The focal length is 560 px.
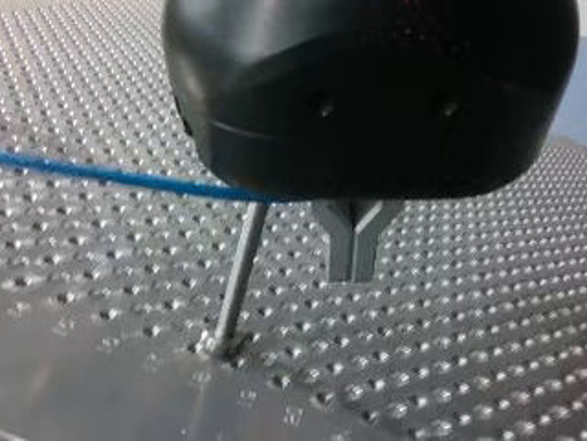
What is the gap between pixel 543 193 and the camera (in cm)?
54.8

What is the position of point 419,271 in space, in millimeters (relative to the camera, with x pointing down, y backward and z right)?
(32, -348, 79)

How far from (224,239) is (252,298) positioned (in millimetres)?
52

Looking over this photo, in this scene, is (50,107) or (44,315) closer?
(44,315)

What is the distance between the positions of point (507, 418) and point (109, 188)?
0.248 metres

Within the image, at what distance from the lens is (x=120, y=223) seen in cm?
30.6

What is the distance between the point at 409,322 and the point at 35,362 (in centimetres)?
18.1

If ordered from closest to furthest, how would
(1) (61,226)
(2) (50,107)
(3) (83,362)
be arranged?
(3) (83,362) < (1) (61,226) < (2) (50,107)

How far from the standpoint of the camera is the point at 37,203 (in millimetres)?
301

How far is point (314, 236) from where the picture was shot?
1.157ft

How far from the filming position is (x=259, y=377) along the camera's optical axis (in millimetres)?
234

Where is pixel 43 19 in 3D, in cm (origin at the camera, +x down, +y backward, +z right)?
(-20.4, -57.9, -25.4)

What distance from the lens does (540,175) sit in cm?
59.8

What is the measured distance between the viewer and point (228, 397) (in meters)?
0.220

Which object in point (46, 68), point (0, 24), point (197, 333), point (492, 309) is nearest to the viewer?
point (197, 333)

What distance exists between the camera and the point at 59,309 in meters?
0.238

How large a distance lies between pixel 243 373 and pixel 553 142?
2.140 feet

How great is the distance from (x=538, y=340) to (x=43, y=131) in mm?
334

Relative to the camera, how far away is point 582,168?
67.0cm

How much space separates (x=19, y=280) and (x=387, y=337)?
0.573ft

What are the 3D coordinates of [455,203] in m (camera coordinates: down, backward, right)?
(-0.015, -0.464, 0.136)

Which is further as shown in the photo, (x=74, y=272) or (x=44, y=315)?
(x=74, y=272)

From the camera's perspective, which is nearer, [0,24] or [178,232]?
[178,232]
